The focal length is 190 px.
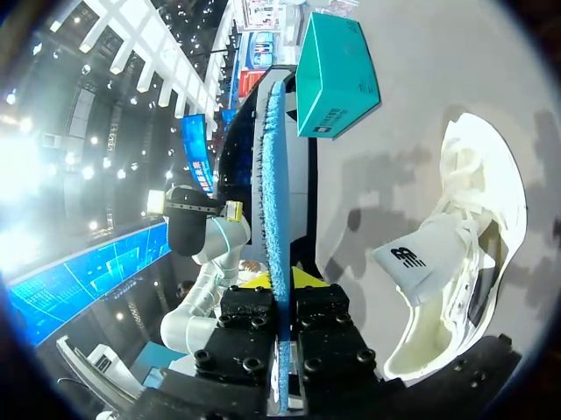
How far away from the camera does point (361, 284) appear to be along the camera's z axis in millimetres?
440

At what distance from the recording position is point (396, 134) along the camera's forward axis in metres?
0.299

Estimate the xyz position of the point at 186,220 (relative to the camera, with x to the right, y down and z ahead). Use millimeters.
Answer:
(-151, 30, 256)

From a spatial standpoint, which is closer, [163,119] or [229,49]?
[163,119]

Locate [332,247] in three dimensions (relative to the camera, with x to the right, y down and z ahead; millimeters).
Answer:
(192, 183, 712)

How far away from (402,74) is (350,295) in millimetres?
600

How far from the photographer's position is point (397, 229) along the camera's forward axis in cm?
31.0

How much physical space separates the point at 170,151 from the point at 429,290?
6880 millimetres

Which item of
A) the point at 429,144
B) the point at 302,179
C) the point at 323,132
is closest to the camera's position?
the point at 429,144

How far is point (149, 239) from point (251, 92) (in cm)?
501.7

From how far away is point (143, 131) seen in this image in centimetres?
399.2

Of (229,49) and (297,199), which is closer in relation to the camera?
(297,199)

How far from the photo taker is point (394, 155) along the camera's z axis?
31.3cm

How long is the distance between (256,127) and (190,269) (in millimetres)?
5718

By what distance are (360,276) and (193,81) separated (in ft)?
26.330

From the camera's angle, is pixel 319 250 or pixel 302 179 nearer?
pixel 319 250

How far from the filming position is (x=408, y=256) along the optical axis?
9.3cm

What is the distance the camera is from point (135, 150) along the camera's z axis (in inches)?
150.48

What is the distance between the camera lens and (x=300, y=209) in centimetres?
270.4

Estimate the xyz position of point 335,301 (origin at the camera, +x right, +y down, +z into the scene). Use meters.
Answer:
(0.022, 0.045, 0.072)

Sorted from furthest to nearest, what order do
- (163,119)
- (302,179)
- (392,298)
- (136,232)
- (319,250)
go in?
(163,119)
(136,232)
(302,179)
(319,250)
(392,298)

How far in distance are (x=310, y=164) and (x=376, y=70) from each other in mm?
2348

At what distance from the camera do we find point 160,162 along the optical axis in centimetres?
497.1
